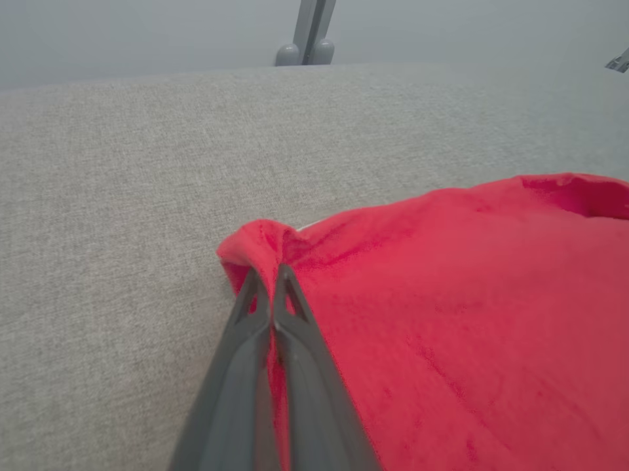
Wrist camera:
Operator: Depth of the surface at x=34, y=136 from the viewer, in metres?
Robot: about 0.160 metres
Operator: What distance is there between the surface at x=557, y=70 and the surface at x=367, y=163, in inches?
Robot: about 14.1 inches
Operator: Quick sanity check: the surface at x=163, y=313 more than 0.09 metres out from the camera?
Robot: yes
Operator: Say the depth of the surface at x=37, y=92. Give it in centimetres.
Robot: about 18.5 centimetres
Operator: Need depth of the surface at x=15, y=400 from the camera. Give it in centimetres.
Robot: about 8.9 centimetres
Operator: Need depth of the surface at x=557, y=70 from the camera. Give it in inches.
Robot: about 15.9 inches
